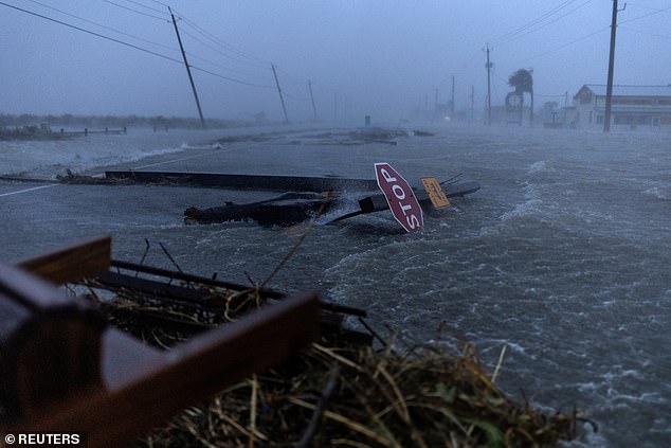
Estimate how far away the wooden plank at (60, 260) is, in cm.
202.3
